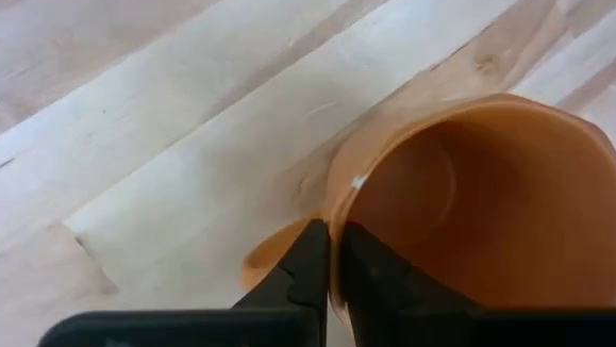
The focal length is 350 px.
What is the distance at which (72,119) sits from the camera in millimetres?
160

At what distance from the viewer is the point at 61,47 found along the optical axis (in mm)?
158

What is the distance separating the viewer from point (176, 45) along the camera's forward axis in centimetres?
16.9

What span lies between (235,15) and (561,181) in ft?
0.523

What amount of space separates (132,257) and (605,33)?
0.317m

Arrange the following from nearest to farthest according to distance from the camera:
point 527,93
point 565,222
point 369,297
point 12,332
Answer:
point 369,297 < point 565,222 < point 12,332 < point 527,93

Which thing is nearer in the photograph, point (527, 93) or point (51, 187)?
point (51, 187)

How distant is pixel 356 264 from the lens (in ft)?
0.273

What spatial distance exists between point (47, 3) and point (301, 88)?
122 millimetres

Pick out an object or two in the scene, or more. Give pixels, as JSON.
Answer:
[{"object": "handle", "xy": [273, 257]}]

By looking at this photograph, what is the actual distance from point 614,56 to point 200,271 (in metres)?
0.293

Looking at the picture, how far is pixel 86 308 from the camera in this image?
0.163 m

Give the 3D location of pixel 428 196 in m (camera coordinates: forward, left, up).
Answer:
(0.172, -0.060, -0.011)

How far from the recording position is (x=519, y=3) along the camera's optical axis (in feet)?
0.693

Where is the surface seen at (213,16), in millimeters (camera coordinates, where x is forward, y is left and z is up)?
(173, 47, 78)

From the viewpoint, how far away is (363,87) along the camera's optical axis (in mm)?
190

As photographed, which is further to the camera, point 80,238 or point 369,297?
point 80,238

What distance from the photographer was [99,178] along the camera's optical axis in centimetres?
16.3
